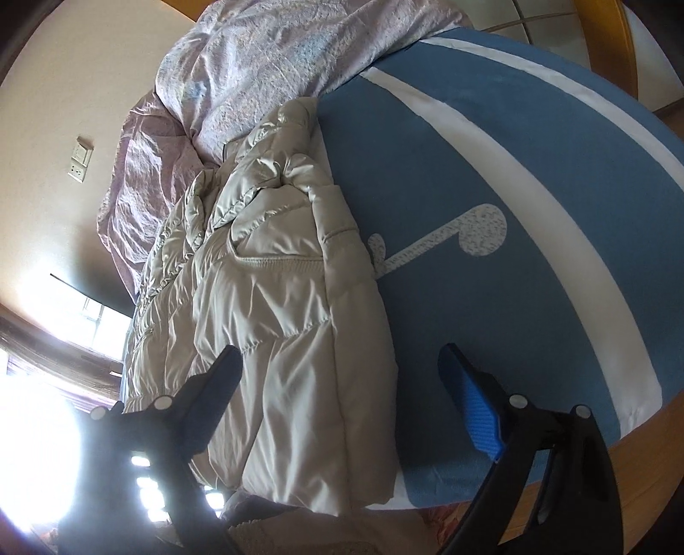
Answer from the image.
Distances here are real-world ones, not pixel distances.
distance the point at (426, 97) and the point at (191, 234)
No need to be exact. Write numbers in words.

Three hundred thirty millimetres.

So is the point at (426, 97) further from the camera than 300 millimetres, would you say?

No.

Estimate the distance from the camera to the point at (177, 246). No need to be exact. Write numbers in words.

Three hundred thirty-eight millimetres.

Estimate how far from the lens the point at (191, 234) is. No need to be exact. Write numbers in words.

Three hundred eight millimetres.

